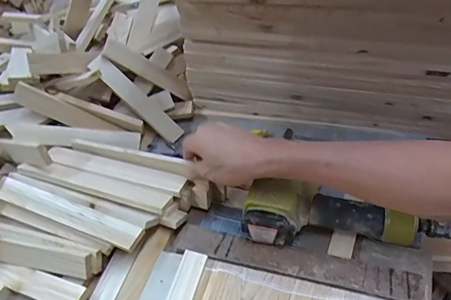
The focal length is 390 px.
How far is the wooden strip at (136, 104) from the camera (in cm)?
57.5
